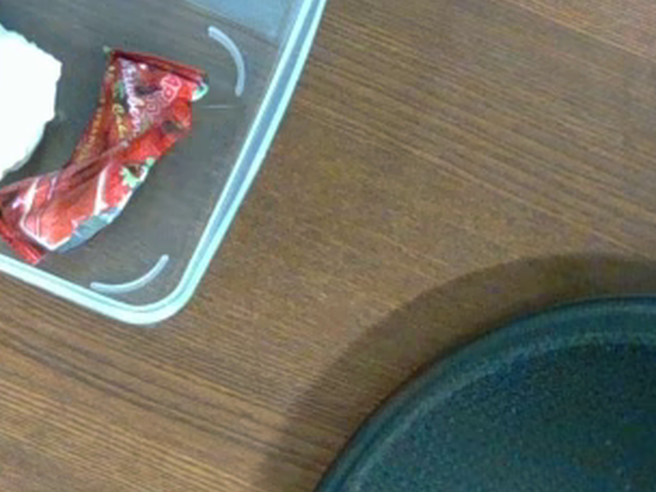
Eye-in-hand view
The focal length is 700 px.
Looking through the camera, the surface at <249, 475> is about 0.308 metres away.
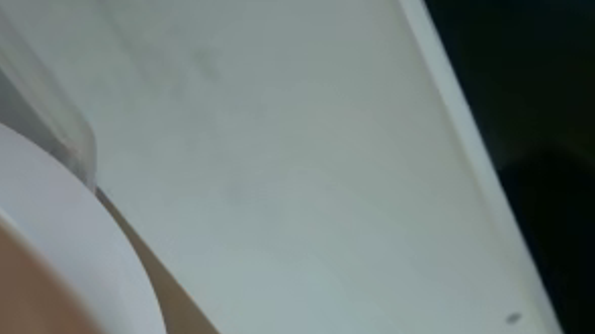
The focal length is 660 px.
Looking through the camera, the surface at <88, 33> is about 0.604 metres away.
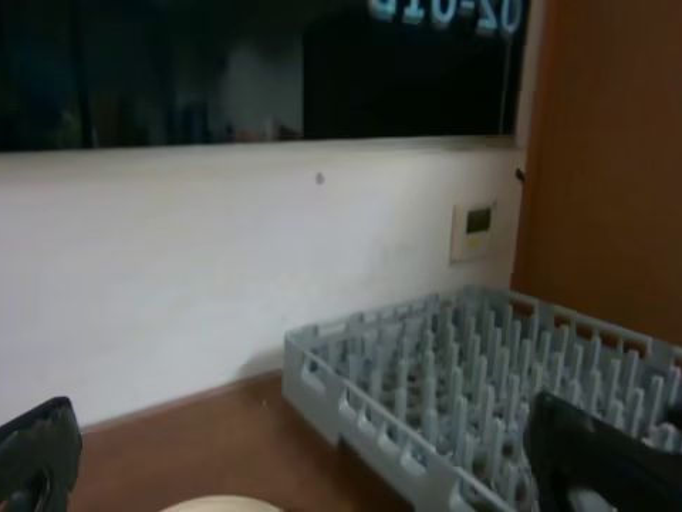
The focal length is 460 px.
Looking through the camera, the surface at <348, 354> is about 0.770 metres away.
